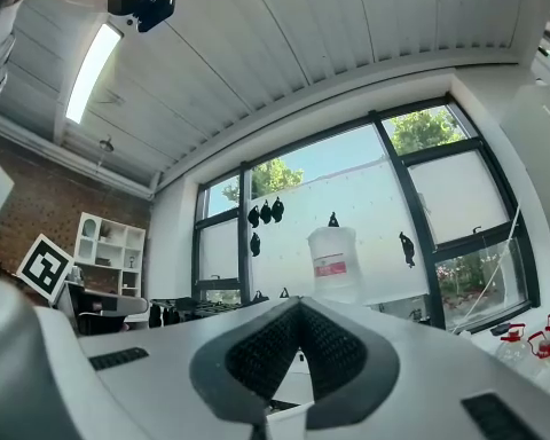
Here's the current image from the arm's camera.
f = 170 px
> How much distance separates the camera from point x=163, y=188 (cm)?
312.8 cm
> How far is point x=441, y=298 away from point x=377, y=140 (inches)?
62.0 in
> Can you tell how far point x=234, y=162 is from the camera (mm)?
2386 mm
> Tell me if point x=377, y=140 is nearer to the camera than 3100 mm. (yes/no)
yes
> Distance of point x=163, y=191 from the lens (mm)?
3075 mm
